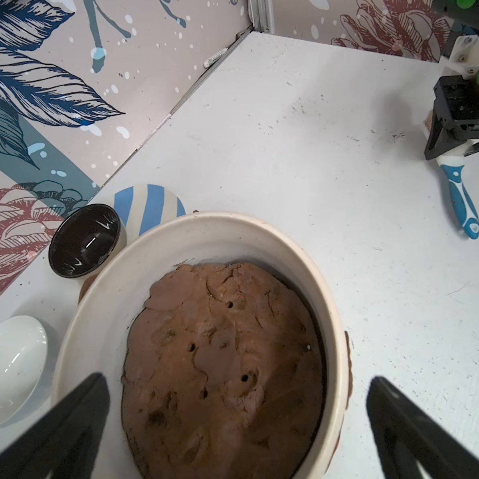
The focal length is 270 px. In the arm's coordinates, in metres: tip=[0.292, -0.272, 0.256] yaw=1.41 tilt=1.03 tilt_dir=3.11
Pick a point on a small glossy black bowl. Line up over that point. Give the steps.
Small glossy black bowl: at (85, 238)
Spot straight below the gripper: (275, 398)
Error right in the picture ≈ -0.289 m
Error up in the picture ≈ 0.208 m
Picture right, in the arm's axes = (cos(yaw), sin(yaw)) = (cos(1.41), sin(1.41)) = (0.160, 0.987)
Picture up, in the arm's axes = (-sin(yaw), cos(yaw)) = (-0.987, 0.160)
Move = error right · picture right + error up · picture up = -0.289 · (0.160, 0.987) + 0.208 · (-0.987, 0.160) = (-0.252, -0.252) m
Target = tip + move = (0.292, -0.272) + (-0.252, -0.252) = (0.040, -0.524) m
Length of the move = √((-0.252)² + (-0.252)²) = 0.356 m
Lined up to begin with (within 0.02 m)? 0.356 ≥ 0.02, so no
